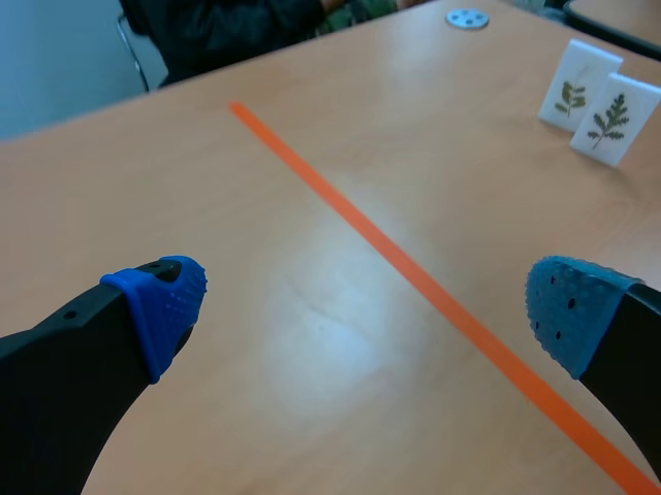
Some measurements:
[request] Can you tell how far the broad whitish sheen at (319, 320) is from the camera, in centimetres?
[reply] ~33 cm
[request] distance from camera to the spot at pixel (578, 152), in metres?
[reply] ~0.47 m
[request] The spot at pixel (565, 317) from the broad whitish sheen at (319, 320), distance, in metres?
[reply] ~0.25 m
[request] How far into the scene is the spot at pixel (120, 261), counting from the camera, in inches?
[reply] ~15 in
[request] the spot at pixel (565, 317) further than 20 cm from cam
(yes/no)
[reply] no
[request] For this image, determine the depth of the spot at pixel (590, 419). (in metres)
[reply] ~0.29 m
